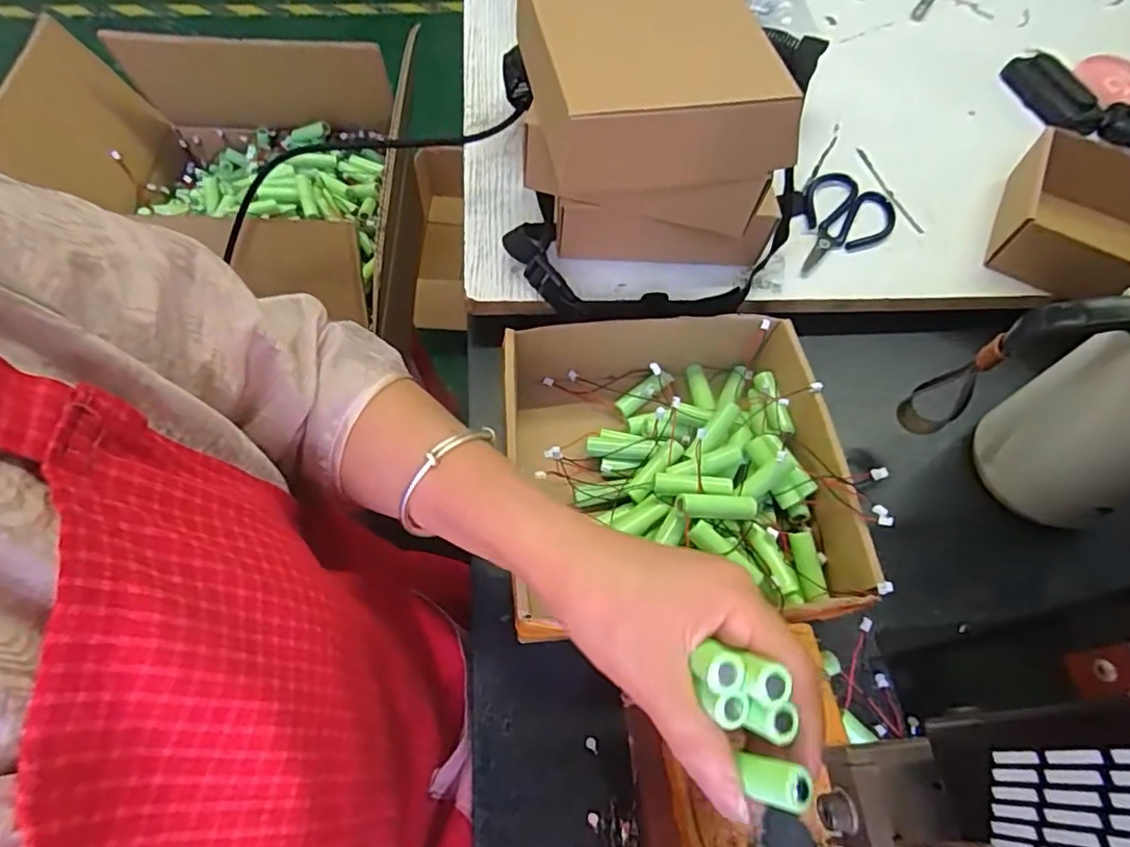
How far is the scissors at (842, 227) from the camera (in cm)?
50.5
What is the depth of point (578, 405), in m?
0.359
